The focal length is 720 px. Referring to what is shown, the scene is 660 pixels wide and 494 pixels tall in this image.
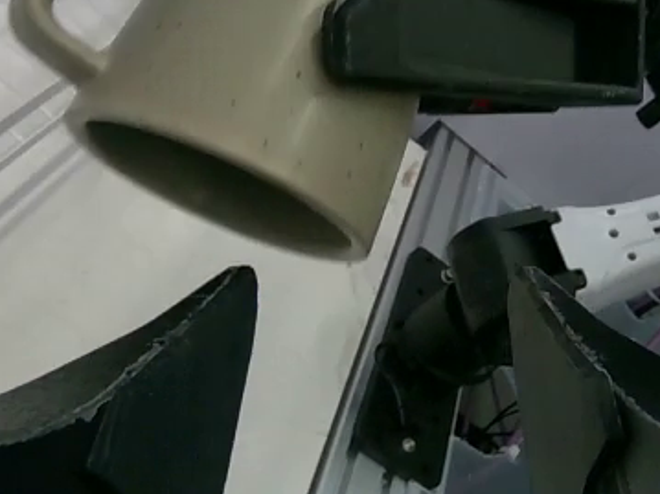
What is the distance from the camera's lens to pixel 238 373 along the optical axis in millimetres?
138

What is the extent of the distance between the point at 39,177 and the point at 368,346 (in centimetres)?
24.7

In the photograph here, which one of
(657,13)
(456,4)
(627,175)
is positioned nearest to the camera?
(456,4)

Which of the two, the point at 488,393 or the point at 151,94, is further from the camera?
the point at 488,393

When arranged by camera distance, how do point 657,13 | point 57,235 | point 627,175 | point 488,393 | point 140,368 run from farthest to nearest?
point 627,175 > point 488,393 > point 57,235 > point 657,13 > point 140,368

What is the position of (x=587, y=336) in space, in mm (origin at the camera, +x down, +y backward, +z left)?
(13, -99, -37)

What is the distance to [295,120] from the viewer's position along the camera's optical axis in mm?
128

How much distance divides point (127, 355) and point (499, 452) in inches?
19.31

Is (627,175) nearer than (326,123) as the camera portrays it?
No

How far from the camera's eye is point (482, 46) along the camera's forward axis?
145 millimetres

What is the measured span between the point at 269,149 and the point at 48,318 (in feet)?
1.064

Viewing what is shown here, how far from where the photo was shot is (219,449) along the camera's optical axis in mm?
126

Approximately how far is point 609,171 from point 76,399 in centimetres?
73.3

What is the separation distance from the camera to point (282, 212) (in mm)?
173

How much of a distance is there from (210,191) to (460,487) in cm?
39.5

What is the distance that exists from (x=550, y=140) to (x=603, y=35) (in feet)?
1.973

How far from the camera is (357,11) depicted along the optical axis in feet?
0.407

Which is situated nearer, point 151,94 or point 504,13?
point 151,94

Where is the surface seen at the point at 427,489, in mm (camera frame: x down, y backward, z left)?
(161, -484, -66)

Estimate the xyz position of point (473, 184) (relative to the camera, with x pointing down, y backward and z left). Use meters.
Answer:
(-0.065, -0.735, -0.150)

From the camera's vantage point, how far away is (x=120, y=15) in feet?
1.868

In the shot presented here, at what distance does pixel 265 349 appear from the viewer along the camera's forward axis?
481mm

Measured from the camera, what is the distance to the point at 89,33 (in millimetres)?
541
